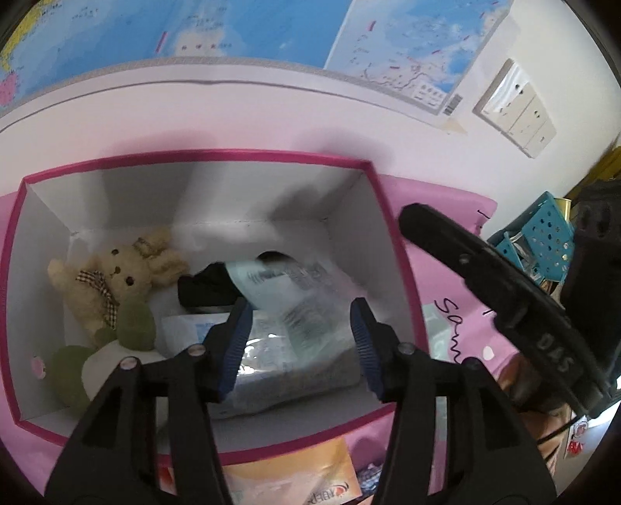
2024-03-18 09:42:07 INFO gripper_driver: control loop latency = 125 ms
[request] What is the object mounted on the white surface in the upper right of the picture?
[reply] A white switch panel
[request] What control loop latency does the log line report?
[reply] The log line reports a control loop latency of 125 ms.
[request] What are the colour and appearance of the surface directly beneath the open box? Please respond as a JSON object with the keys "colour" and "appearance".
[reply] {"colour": "pink", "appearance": "sheet-like covering with some dark handwriting"}
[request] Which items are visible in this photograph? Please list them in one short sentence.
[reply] The view includes an open box holding plush toys and plastic packets, a map, a white switch panel, a teal basket and black gripper parts.
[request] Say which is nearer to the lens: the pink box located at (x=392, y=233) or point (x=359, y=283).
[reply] pink box located at (x=392, y=233)
